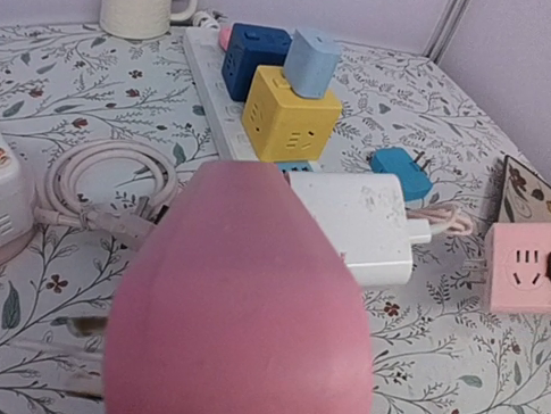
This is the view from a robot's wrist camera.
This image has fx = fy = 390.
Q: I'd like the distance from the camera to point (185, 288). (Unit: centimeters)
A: 5
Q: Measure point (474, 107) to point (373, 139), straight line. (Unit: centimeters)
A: 33
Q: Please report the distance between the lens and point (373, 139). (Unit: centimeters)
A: 45
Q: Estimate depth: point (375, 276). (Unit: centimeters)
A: 12
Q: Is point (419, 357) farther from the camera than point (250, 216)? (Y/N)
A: Y.
